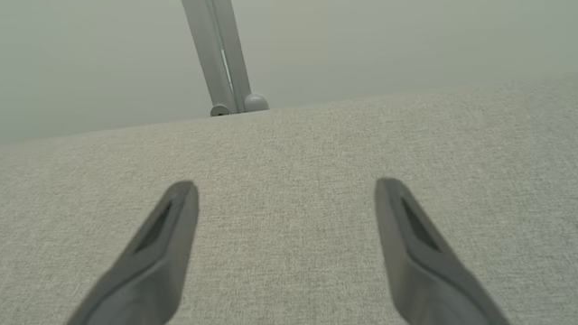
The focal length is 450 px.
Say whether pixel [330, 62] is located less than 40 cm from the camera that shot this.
No
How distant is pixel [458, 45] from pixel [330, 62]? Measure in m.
~0.184 m
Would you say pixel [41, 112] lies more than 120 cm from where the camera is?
No
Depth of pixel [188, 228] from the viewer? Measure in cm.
~9.9 cm
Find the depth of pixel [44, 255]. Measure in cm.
~29.3 cm
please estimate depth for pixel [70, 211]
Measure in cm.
~32.8 cm
